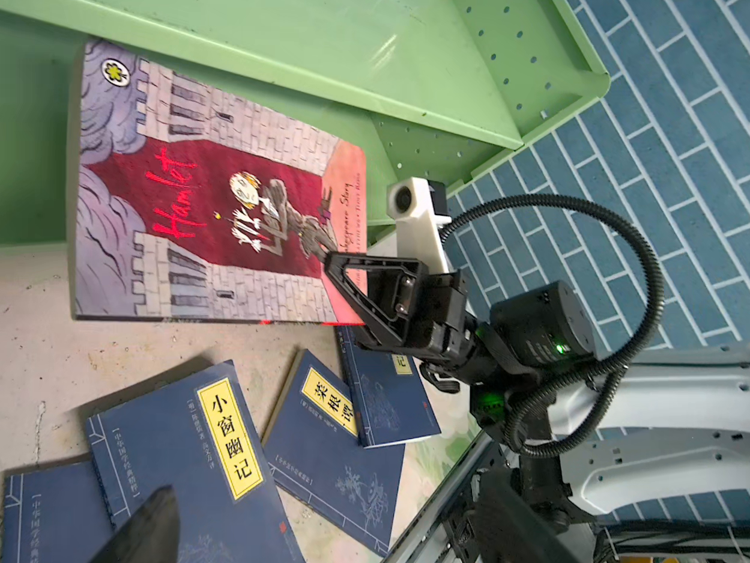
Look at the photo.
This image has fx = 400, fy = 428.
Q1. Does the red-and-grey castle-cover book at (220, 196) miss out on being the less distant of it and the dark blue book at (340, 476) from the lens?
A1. no

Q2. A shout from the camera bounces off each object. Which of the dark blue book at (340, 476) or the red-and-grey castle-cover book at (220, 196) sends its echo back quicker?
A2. the red-and-grey castle-cover book

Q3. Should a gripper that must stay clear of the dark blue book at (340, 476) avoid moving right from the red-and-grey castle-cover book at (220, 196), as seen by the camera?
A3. yes

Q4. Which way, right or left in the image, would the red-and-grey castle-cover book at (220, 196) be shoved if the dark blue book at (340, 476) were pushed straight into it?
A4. left

